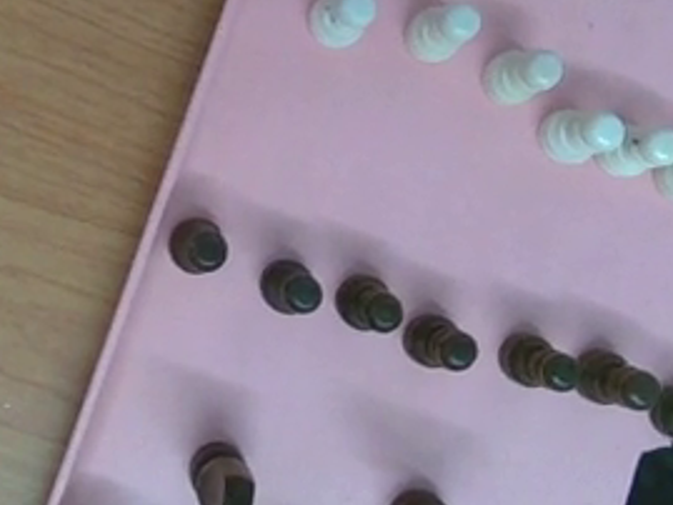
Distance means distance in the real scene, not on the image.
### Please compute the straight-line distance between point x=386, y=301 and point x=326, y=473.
Roughly 5.6 centimetres in a straight line.

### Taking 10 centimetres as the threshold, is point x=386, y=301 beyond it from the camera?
yes

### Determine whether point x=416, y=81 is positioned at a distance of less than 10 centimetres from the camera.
no

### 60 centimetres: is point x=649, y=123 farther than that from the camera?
no

